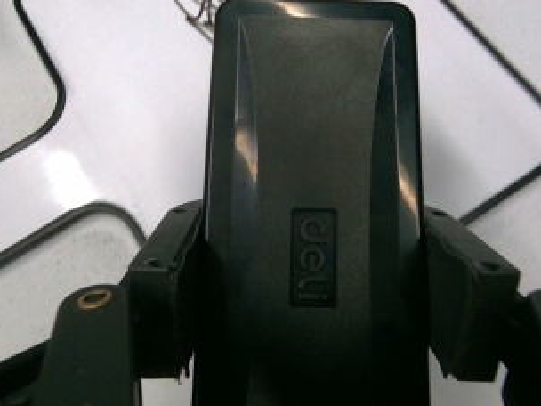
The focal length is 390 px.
How far from the surface at 11,91 is the surface at 522,203, in millimetres?
roughly 216 mm
How far from the surface at 290,367 is the surface at 490,227, in millimetres?
roughly 108 mm
How far from the surface at 56,15 is the surface at 104,138, in millimetres?
roughly 70 mm
